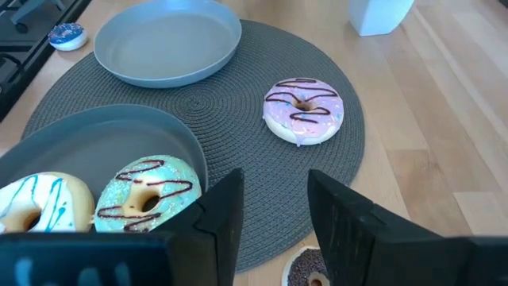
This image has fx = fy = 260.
**Which way is the cream donut located at (32, 203) from the gripper, left or right?**
Left, judging by the image.

**left/right + up/down from the gripper's centerline to the tiny dark donut located at (309, 271)
[cm] Roughly is fine.**
The offset is 3 cm right and 9 cm down.

**I'd like to know the vertical offset, gripper frame, from my fingers' line to the cream donut located at (32, 203). [cm] Roughly is fine.**
Jog 5 cm down.

